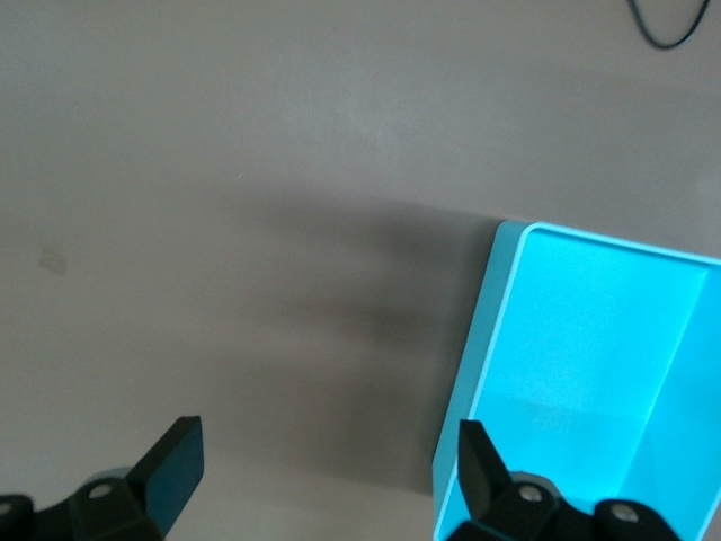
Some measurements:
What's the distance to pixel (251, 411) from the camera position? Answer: ~0.492m
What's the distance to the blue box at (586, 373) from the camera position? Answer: ~0.465m
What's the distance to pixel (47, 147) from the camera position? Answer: ~0.429m
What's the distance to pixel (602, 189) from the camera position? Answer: ~0.421m
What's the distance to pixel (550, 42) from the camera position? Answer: ~0.391m
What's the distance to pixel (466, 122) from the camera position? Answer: ~0.410m
